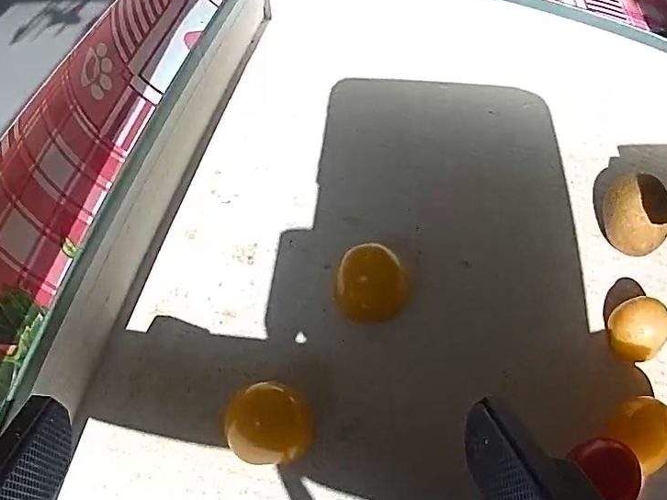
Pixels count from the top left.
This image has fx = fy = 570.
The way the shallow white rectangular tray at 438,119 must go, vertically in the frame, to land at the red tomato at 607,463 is down.
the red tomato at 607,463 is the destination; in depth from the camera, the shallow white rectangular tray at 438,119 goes closer
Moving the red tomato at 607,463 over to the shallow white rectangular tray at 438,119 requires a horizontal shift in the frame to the left.
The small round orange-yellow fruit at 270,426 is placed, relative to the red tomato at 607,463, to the left in this shot.
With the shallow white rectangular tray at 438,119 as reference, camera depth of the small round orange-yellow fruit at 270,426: closer.
